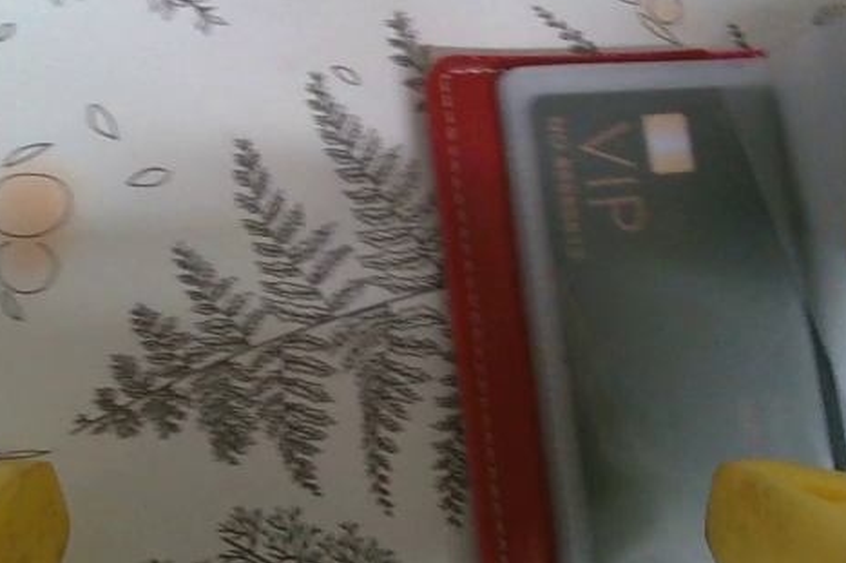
With the gripper as reference, the red card holder at (470, 339) sits to the right.
The depth of the red card holder at (470, 339) is 5 inches.
